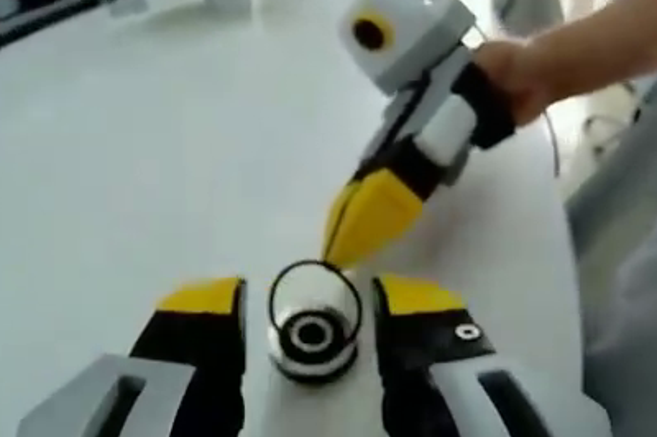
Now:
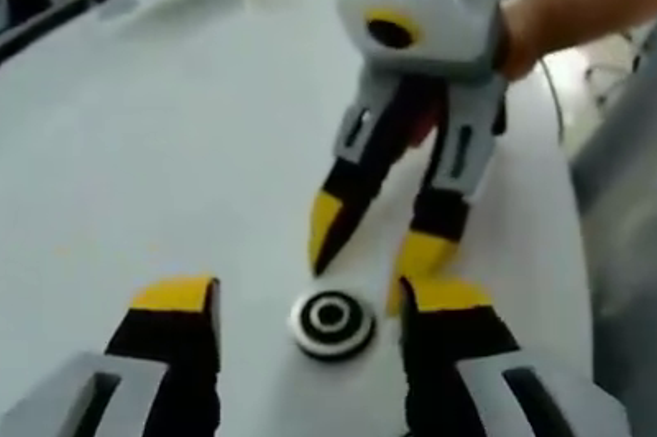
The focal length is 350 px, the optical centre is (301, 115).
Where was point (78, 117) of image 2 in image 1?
[75, 108]
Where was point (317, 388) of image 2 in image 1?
[297, 411]
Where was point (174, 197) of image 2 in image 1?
[163, 199]
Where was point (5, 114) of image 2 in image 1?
[3, 95]
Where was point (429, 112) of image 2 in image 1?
moved
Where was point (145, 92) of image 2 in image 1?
[146, 93]
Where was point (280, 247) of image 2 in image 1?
[267, 260]
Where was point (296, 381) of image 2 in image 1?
[276, 404]
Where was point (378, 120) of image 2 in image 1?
moved
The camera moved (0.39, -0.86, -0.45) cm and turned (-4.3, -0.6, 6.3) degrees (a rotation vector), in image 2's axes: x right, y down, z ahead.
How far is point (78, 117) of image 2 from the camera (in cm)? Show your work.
Match in image 1: (75, 108)
Lens distortion: too large to triangulate
Depth by eye ≈ 39.0 cm
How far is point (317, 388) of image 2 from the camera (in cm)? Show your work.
Match in image 1: (297, 411)
Lens distortion: too large to triangulate
Depth by eye ≈ 13.5 cm
